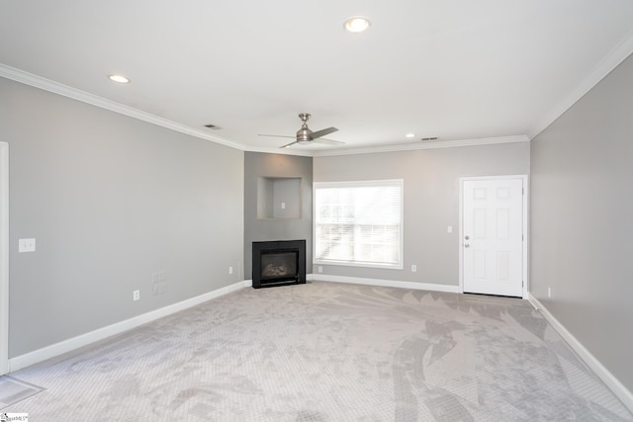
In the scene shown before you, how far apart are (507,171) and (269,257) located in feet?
14.5

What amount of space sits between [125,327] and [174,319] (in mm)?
574

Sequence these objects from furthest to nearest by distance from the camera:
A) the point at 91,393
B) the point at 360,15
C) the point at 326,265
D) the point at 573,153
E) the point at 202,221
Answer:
the point at 326,265, the point at 202,221, the point at 573,153, the point at 91,393, the point at 360,15

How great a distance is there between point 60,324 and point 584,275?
5.14m

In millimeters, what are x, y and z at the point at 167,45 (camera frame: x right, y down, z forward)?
(-1101, -1221, 2451)

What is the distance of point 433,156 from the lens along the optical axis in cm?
590

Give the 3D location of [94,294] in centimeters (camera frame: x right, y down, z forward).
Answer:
(-241, 90, 360)

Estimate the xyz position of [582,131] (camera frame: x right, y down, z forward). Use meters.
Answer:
(2.64, -0.79, 3.30)

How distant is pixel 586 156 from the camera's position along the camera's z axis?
126 inches

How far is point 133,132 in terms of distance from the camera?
13.3 ft

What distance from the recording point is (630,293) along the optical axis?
2410 millimetres

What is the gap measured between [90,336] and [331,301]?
123 inches

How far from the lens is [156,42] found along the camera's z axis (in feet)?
7.91

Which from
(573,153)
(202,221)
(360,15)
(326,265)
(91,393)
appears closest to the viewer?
(360,15)

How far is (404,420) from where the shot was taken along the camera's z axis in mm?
2238

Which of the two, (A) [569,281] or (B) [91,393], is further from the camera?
(A) [569,281]

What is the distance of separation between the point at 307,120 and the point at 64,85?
8.25ft

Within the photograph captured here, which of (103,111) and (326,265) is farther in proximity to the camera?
(326,265)

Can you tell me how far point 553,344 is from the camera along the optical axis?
11.6ft

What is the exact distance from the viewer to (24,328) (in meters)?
2.99

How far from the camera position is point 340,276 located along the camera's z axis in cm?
657

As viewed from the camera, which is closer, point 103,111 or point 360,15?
point 360,15

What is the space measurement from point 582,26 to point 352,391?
3.04 metres
